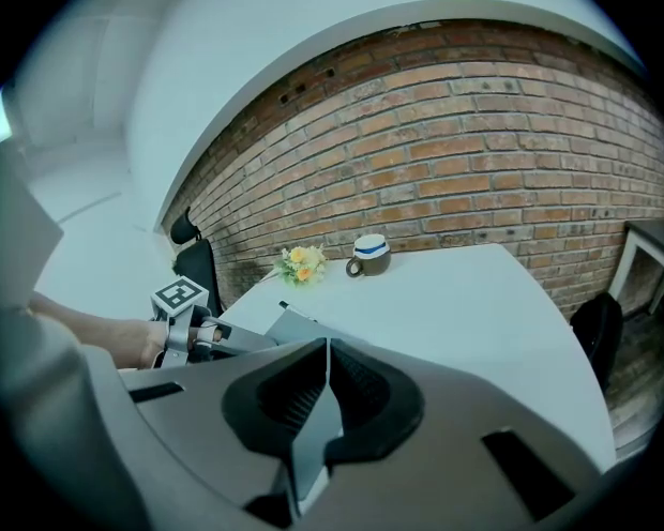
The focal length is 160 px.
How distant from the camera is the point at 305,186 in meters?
0.58

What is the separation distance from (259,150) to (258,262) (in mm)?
615

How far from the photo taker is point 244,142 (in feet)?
1.87

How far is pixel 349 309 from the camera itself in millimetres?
326

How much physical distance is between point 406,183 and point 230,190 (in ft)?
2.78

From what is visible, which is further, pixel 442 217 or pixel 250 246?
pixel 250 246

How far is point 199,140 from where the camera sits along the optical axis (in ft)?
1.65

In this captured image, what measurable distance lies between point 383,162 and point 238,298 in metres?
1.48

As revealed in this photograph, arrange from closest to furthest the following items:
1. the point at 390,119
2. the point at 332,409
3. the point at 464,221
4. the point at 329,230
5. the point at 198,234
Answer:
1. the point at 332,409
2. the point at 390,119
3. the point at 464,221
4. the point at 329,230
5. the point at 198,234

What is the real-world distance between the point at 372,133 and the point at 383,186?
174mm

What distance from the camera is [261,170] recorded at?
24.22 inches

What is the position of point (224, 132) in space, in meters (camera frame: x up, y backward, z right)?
(0.660, -0.572, -0.538)

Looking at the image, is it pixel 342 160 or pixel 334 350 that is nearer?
pixel 334 350

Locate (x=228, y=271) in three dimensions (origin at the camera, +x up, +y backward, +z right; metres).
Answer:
(-0.051, -1.165, -0.823)

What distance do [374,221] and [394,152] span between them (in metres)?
0.23

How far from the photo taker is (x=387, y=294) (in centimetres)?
32.7

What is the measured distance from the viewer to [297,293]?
44.3cm

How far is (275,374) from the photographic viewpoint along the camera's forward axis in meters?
0.06

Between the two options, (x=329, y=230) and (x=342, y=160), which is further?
(x=329, y=230)

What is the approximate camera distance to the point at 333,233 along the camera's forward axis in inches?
25.13

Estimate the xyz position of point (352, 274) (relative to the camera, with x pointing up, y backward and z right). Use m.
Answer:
(-0.022, -0.393, 0.051)

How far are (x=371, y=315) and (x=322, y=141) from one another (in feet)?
1.83

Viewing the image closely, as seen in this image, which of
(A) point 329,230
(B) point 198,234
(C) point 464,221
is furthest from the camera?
(B) point 198,234
